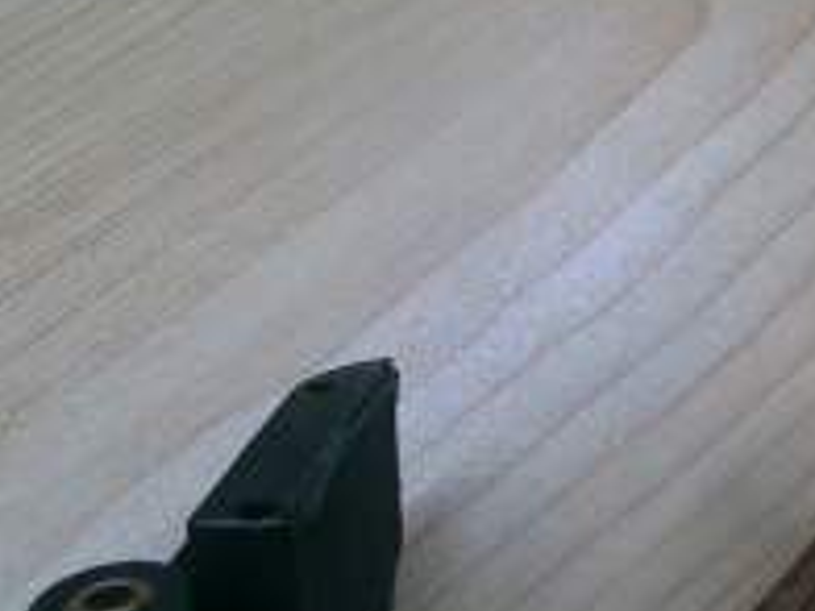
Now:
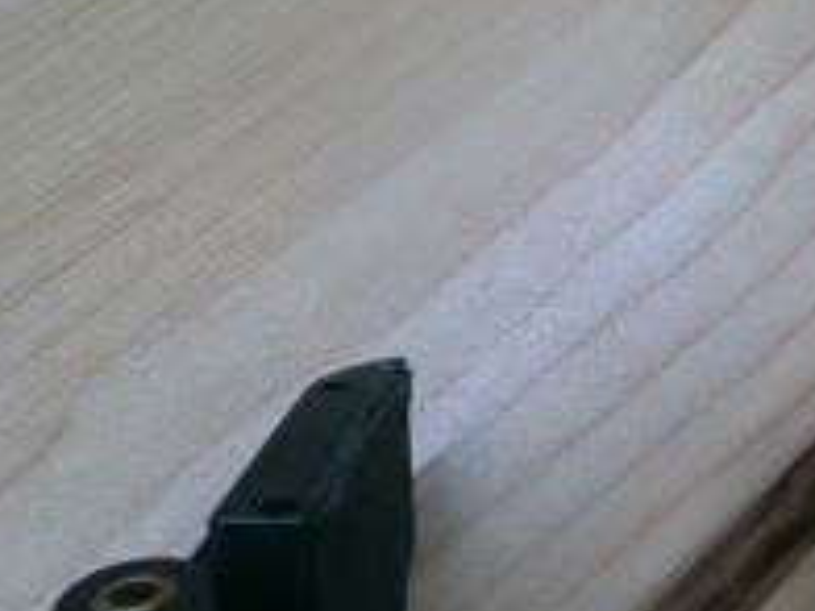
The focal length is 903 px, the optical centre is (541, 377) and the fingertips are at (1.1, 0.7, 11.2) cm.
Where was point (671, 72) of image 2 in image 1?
[598, 122]
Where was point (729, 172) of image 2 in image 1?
[652, 218]
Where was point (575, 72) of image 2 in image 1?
[506, 120]
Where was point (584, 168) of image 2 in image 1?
[508, 215]
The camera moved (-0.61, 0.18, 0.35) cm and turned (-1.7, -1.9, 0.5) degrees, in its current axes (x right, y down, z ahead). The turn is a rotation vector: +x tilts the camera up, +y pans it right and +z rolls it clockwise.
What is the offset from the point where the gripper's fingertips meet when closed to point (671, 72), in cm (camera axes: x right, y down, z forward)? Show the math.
Same point in image 1: (598, 122)
Lens distortion: small
With the camera's turn undone = (598, 122) rotated by (1.7, 1.9, -0.5) degrees = (626, 91)
Parallax in x = 626 - 671 = -45 px
Pixels from centre = 626 - 541 = 85 px
Depth = (focal length * move right - pixels from centre * move ahead) / parallax = (903 * (-0.61) - 85 * 0.35) / (-45) = (-550.83 - 29.75) / (-45) = -580.58 / (-45) = 12.9 cm
Right of the camera = (x - centre x) * depth / focal length = (671 - 541) * 12.9 / 903 = 1.9 cm
Down from the camera = (y - centre y) * depth / focal length = (72 - 377) * 12.9 / 903 = -4.4 cm
Offset = (right, down, depth) - fingertips = (1.9, -4.4, 12.9) - (1.1, 0.7, 11.2) = (0.8, -5.1, 1.7) cm
If I closed now, would that point be between the fingertips? no
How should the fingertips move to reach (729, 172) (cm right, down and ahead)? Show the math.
Same point in image 1: (652, 218)
Lens distortion: small
With the camera's turn undone = (652, 218) rotated by (1.7, 1.9, -0.5) degrees = (682, 188)
Parallax in x = 682 - 729 = -47 px
Pixels from centre = 682 - 541 = 141 px
Depth = (focal length * move right - pixels from centre * move ahead) / parallax = (903 * (-0.61) - 141 * 0.35) / (-47) = (-550.83 - 49.35) / (-47) = -600.18 / (-47) = 12.8 cm
Right of the camera = (x - centre x) * depth / focal length = (729 - 541) * 12.8 / 903 = 2.7 cm
Down from the camera = (y - centre y) * depth / focal length = (172 - 377) * 12.8 / 903 = -2.9 cm
Offset = (right, down, depth) - fingertips = (2.7, -2.9, 12.8) - (1.1, 0.7, 11.2) = (1.6, -3.6, 1.6) cm
If I closed now, would that point be between the fingertips? no
